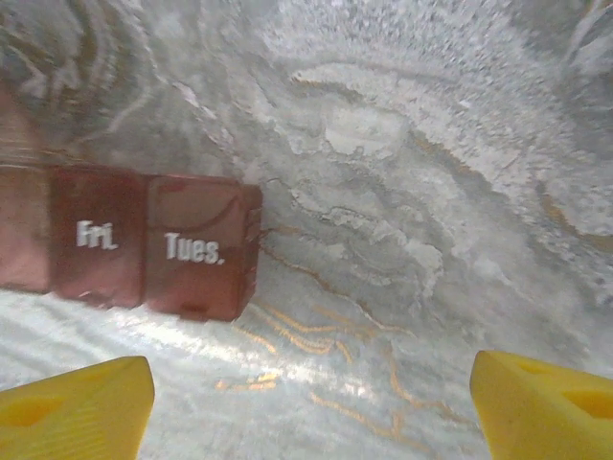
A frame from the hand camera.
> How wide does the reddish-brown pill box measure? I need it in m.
Approximately 0.030 meters
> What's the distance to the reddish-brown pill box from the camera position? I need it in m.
Approximately 0.101 meters
